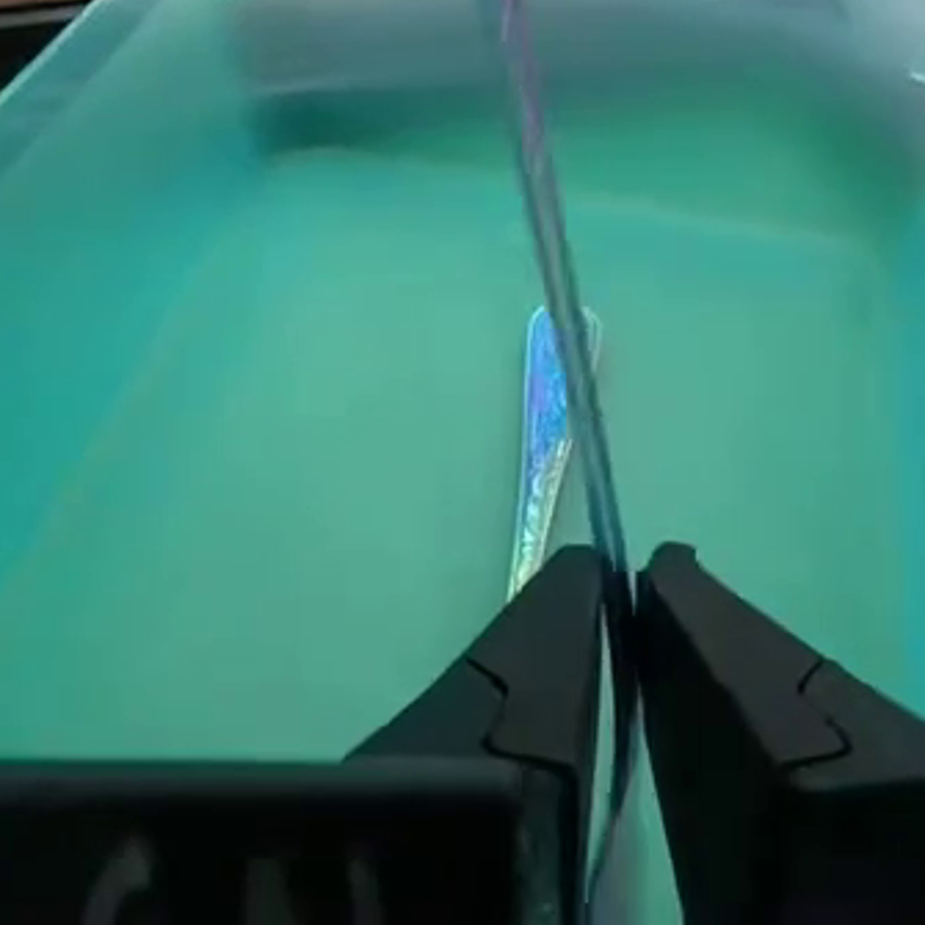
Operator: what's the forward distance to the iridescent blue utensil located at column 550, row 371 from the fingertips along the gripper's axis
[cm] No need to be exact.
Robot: 11 cm
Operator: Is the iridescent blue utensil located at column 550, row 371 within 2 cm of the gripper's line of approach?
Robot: Yes
